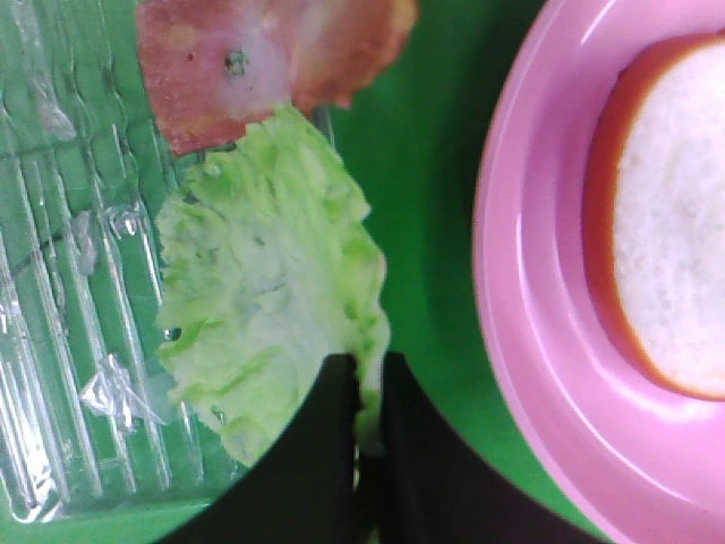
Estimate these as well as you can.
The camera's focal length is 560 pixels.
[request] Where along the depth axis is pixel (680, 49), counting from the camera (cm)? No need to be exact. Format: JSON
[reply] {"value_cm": 14}
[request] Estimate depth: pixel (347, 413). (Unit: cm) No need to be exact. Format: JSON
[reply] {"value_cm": 9}
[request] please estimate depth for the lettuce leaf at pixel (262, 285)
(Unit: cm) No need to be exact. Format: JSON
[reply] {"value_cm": 14}
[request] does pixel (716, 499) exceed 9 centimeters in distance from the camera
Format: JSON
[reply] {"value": true}
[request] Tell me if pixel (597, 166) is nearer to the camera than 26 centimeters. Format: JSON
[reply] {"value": true}
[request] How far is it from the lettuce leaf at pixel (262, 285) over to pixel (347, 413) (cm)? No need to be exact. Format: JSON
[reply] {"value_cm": 6}
